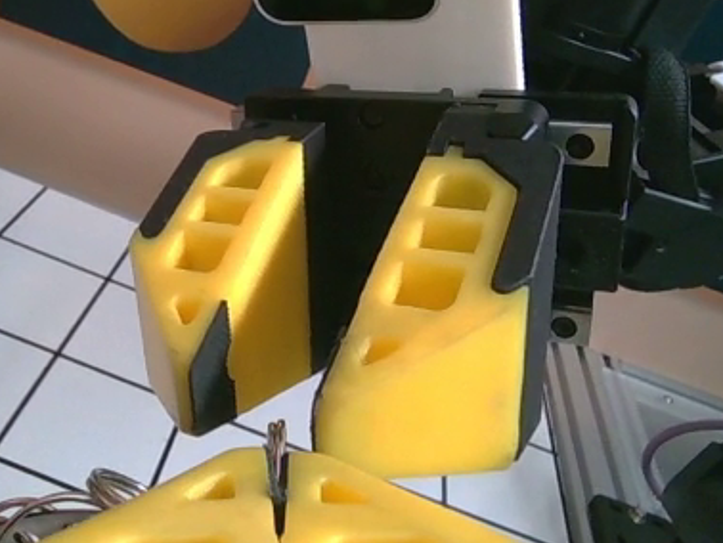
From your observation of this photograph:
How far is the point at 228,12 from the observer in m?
0.669

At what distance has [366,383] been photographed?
0.114 m

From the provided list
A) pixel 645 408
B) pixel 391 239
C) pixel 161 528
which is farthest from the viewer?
pixel 645 408

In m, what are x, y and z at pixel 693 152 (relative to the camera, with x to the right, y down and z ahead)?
(0.110, -0.040, 0.265)

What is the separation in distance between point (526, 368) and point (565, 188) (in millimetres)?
63

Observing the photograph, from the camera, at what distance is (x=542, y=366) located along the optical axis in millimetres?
149

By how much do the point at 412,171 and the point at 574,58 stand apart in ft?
0.263

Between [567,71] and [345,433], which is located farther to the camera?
[567,71]

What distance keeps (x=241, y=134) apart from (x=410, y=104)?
3.8 centimetres

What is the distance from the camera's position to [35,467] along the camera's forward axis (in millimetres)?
453

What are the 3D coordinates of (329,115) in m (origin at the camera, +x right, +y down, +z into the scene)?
(-0.007, -0.036, 0.176)

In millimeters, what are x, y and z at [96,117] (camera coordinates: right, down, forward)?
(-266, -155, 729)

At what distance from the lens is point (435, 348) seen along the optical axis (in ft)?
0.388

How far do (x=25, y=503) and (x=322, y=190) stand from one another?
34.6cm

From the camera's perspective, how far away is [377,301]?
0.125 metres

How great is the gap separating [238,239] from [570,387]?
0.666 m

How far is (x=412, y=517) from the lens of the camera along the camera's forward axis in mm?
77

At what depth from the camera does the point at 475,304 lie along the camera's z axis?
0.123 m

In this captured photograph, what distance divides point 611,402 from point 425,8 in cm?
66.7

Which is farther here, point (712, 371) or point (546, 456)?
point (712, 371)

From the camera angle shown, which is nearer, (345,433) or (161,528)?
(161,528)

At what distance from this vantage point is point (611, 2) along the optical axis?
22.1cm

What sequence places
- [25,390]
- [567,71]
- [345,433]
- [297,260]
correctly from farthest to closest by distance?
[25,390] → [567,71] → [297,260] → [345,433]
